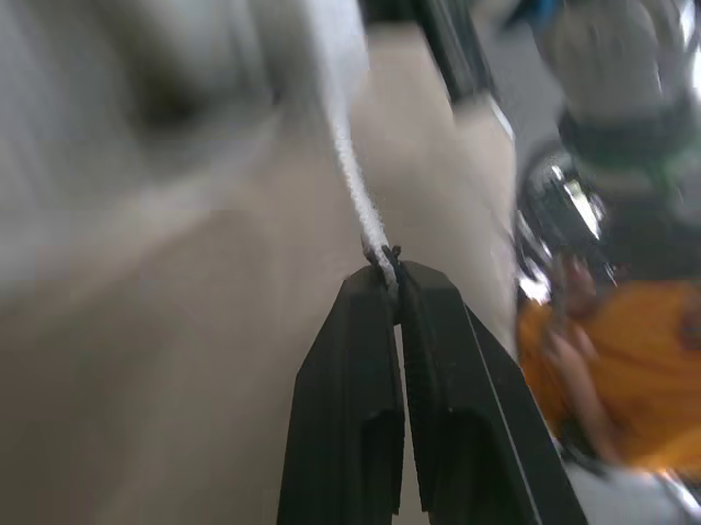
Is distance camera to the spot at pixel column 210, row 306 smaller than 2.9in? no
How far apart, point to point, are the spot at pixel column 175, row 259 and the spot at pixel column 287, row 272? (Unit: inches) 1.5in
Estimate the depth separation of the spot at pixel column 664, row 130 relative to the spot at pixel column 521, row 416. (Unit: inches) 5.6in
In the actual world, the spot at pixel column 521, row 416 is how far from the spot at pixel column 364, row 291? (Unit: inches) 1.4in
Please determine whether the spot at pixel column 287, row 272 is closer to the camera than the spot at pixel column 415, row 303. no
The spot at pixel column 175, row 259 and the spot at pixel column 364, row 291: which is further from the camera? the spot at pixel column 175, row 259
